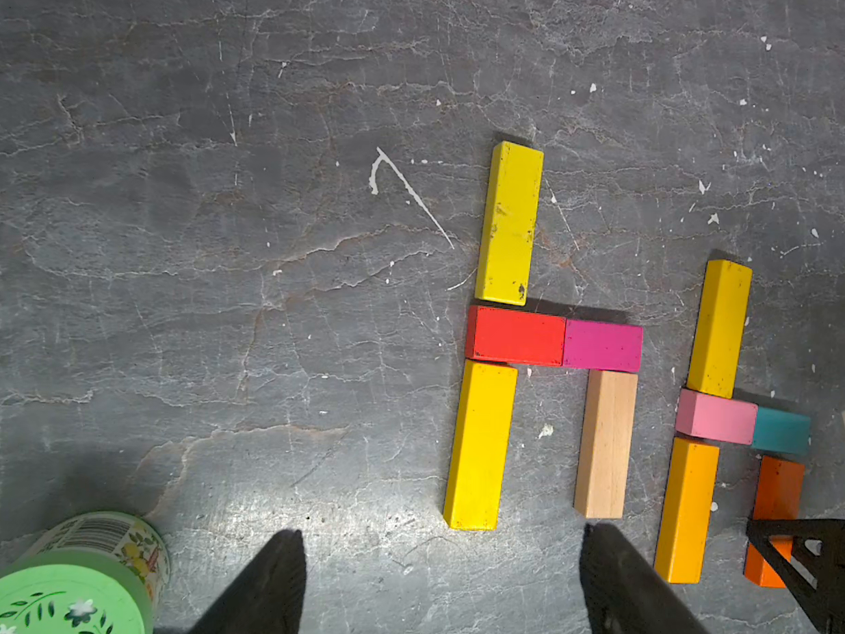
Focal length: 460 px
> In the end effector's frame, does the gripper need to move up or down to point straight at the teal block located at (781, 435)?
down
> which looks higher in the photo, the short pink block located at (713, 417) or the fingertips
The short pink block located at (713, 417)
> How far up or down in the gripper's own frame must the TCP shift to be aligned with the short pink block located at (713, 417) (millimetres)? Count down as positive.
+128
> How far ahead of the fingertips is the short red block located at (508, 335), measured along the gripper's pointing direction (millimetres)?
171
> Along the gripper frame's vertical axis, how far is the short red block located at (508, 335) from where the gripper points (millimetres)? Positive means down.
+51
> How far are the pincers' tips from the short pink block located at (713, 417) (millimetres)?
299
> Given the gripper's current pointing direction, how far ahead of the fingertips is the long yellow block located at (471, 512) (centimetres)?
12.3
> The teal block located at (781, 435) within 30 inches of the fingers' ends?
Yes
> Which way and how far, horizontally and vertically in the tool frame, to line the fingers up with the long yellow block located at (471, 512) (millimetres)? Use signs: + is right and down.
+15, +134
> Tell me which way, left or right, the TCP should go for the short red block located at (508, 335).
right
